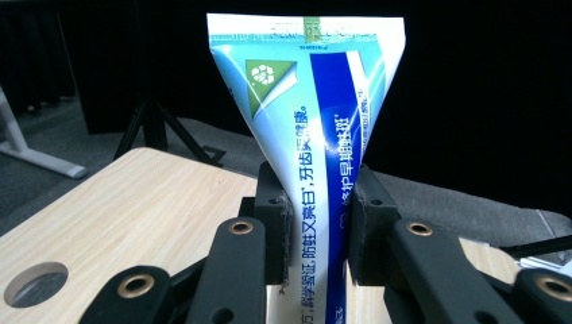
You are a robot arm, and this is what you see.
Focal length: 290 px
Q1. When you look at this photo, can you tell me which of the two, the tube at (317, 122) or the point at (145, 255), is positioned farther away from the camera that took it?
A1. the point at (145, 255)

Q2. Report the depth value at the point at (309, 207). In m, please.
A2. 0.085 m

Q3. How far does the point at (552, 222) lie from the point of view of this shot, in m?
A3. 1.518 m

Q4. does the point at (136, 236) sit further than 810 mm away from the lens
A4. no

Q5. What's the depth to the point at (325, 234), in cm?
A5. 8.6 cm

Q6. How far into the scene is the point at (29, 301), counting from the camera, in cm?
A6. 28.6 cm

